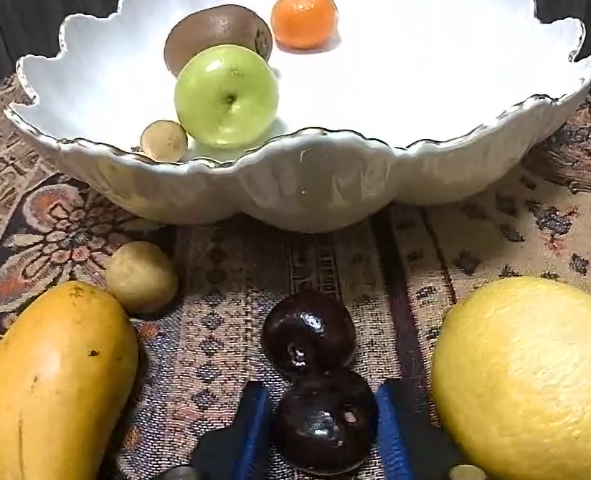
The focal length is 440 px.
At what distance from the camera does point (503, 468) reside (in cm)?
7.4

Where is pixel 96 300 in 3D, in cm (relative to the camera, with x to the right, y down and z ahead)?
(-6.0, 1.7, 12.4)

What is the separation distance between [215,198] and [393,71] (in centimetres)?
18.3

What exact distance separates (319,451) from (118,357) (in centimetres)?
6.3

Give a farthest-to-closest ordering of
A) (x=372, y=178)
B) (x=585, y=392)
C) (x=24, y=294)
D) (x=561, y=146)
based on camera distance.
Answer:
1. (x=561, y=146)
2. (x=24, y=294)
3. (x=372, y=178)
4. (x=585, y=392)

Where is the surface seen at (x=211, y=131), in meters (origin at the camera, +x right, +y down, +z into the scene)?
(-0.036, -0.047, 0.185)

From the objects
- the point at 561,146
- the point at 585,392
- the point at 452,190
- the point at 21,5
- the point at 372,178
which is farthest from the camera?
the point at 21,5

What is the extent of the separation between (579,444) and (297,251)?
0.399 feet

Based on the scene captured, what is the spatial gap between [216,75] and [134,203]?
74 millimetres

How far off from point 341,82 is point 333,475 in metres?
0.219

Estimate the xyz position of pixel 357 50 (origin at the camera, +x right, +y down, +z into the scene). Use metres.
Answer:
(0.040, -0.130, 0.280)

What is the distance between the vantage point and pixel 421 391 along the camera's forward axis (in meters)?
0.125

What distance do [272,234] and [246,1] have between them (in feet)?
0.714

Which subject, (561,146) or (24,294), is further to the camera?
(561,146)

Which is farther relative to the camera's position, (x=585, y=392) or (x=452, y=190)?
(x=452, y=190)

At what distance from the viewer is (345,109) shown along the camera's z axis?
23.3cm

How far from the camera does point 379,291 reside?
15.3 cm

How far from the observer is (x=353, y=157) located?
103mm

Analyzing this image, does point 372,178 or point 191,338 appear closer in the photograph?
point 372,178

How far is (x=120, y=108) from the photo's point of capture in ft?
0.751

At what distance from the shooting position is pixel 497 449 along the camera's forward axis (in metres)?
0.075

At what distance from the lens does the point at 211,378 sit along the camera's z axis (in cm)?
13.5

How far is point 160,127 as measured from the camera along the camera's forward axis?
0.617ft
